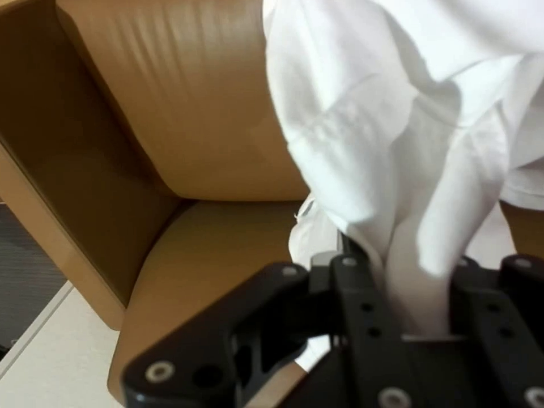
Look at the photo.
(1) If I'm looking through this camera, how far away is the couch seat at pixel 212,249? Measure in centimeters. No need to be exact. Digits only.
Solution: 94
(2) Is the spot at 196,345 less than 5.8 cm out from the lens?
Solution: no
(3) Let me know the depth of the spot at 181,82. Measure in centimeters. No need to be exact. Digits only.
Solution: 79
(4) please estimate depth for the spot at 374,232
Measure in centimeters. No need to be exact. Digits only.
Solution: 14
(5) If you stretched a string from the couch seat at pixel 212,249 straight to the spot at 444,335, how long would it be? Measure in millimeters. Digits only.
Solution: 864
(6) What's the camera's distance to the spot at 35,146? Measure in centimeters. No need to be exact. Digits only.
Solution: 76
